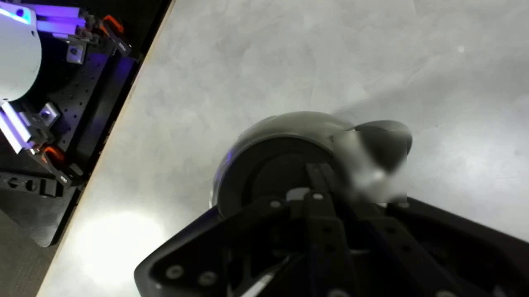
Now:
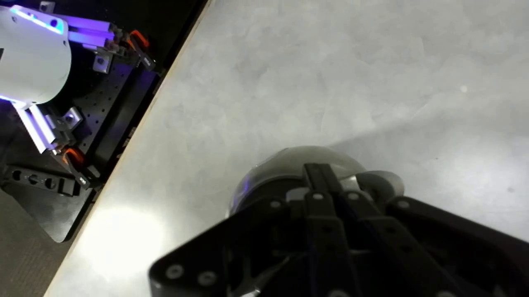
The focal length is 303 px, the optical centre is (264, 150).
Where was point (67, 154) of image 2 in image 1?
[46, 153]
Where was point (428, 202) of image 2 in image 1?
[430, 173]
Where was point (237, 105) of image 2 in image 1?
[221, 86]
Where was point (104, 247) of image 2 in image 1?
[92, 247]
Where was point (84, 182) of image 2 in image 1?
[65, 181]
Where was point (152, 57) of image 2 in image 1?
[127, 42]
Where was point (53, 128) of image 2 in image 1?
[29, 126]
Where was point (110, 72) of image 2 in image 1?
[85, 62]
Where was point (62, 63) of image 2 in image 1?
[31, 55]
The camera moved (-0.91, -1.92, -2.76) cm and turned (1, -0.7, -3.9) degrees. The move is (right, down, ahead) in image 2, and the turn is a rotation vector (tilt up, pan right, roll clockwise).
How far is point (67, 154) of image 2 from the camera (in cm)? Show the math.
Match in image 1: (46, 153)
Lens distortion: small
Corrected for the turn = (46, 153) rotated by (-1, 0.7, 3.9) degrees = (52, 144)
Parallax in x = 52 - 67 = -15 px
Pixels from centre = 52 - 264 = -212 px
Depth = (focal length * move right - pixels from centre * move ahead) / parallax = (303 * (-0.91) - (-212) * (-2.76)) / (-15) = (-275.73 - 585.12) / (-15) = -860.85 / (-15) = 57.4 cm
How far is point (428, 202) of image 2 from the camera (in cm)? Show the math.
Match in image 1: (430, 173)
Lens distortion: small
Corrected for the turn = (430, 173) rotated by (-1, 0.7, 3.9) degrees = (433, 190)
Parallax in y = 190 - 202 = -12 px
Pixels from centre = 190 - 150 = 40 px
Depth = (focal length * move down - pixels from centre * move ahead) / parallax = (303 * (-1.92) - 40 * (-2.76)) / (-12) = (-581.76 - (-110.4)) / (-12) = -471.36 / (-12) = 39.3 cm
